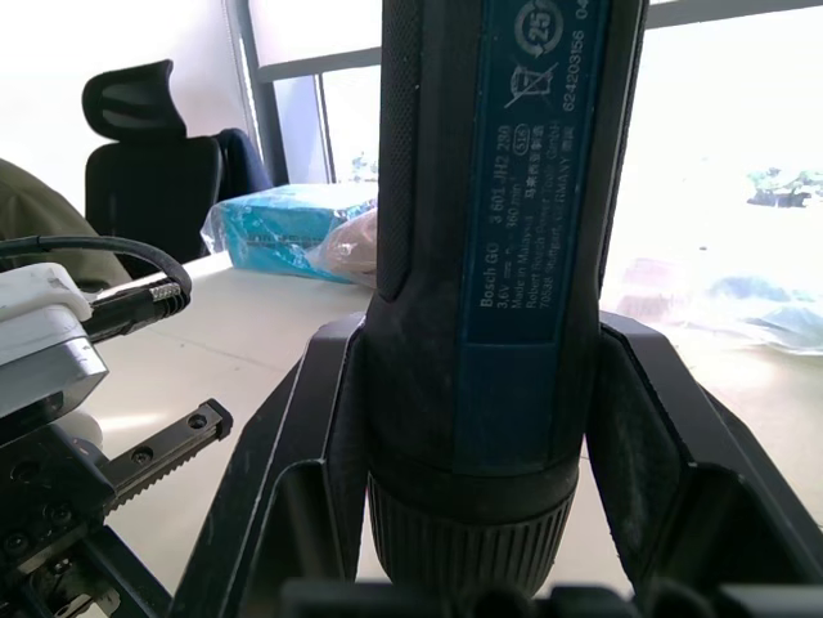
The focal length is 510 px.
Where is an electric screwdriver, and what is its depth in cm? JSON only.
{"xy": [507, 93], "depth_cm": 5.9}
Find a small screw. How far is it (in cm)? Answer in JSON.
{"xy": [21, 543], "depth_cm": 13.2}
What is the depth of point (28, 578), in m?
0.132
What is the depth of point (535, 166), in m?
0.061
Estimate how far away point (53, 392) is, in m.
0.117
